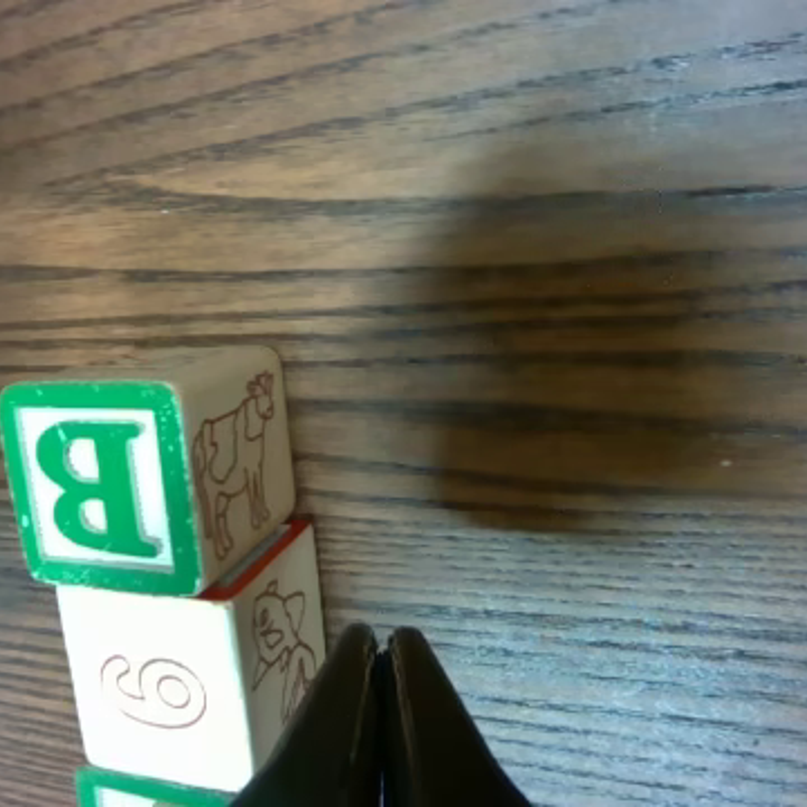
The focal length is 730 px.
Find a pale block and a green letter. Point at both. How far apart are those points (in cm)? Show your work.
Pale block: pixel (144, 438), depth ≈ 9.4 cm
Green letter: pixel (119, 539), depth ≈ 9.8 cm
Offset in the image plane ≈ 1.5 cm
Depth offset = 9.8 - 9.4 = 0.4 cm
Distance = √(offset in the image plane² + depth offset²) = √(1.5² + 0.4²) = 1.6 cm
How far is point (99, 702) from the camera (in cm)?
10.7
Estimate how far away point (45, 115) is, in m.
0.122
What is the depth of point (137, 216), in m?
0.121
